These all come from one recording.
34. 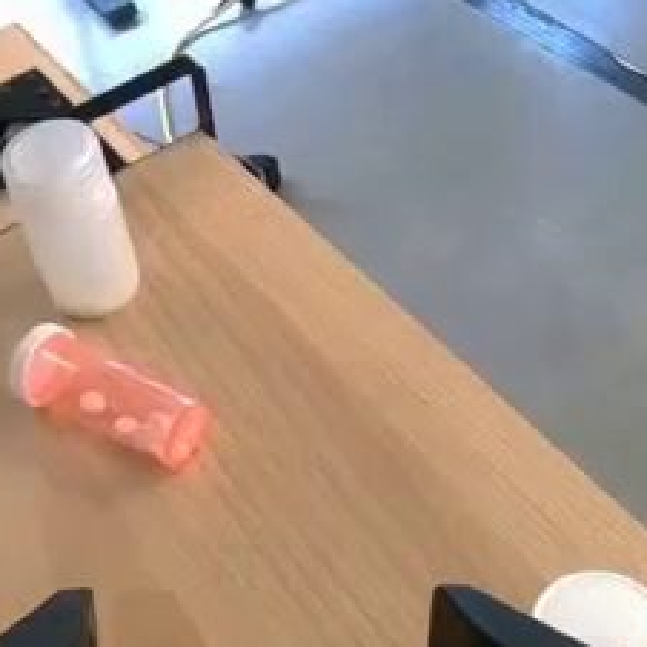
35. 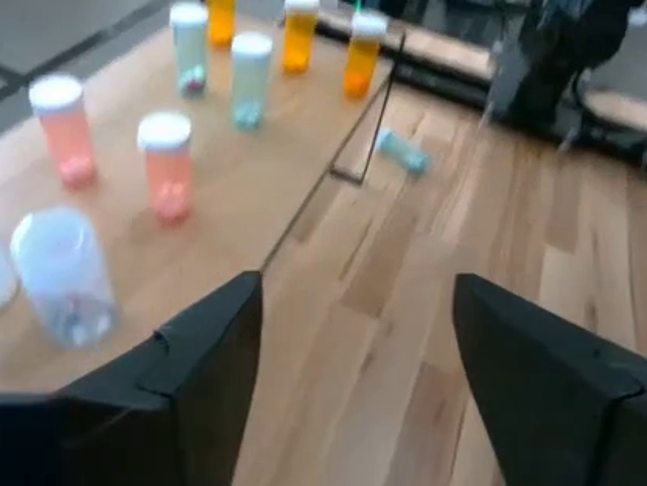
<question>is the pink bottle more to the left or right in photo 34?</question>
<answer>left</answer>
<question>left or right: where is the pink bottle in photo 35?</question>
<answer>left</answer>
